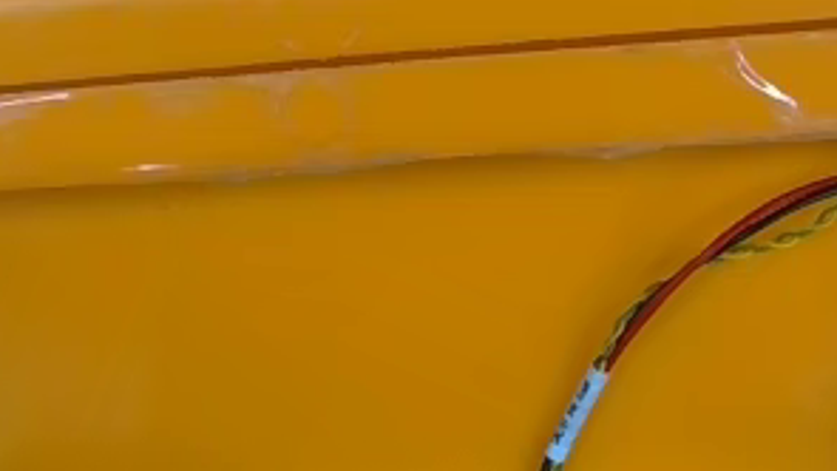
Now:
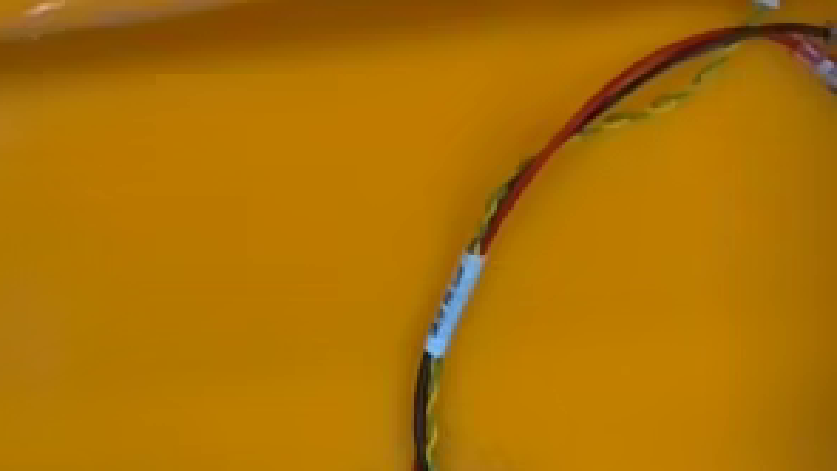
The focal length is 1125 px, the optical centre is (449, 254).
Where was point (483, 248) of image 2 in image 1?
[609, 365]
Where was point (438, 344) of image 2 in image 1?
[559, 452]
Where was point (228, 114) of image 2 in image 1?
[377, 229]
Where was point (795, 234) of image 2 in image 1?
out of view
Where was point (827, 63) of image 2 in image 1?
out of view
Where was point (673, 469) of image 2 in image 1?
out of view
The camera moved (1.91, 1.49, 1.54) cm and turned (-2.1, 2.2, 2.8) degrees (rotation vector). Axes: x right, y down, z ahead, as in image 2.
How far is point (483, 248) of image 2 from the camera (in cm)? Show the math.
Same point in image 1: (609, 365)
Lens distortion: small
Corrected for the turn = (609, 365) rotated by (2.1, -2.2, -2.8) degrees = (569, 316)
Parallax in x = 569 - 483 = 86 px
Pixels from centre = 569 - 449 = 120 px
Depth = (focal length × move right - pixels from centre × move ahead) / parallax = (1125 × 1.91 - 120 × 1.54) / 86 = (2148.75 - 184.8) / 86 = 1963.95 / 86 = 22.8 cm
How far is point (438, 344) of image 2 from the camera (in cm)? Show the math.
Same point in image 1: (559, 452)
Lens distortion: small
Corrected for the turn = (559, 452) rotated by (2.1, -2.2, -2.8) degrees = (523, 405)
Parallax in x = 523 - 438 = 85 px
Pixels from centre = 523 - 449 = 74 px
Depth = (focal length × move right - pixels from centre × move ahead) / parallax = (1125 × 1.91 - 74 × 1.54) / 85 = (2148.75 - 113.96) / 85 = 2034.79 / 85 = 23.9 cm
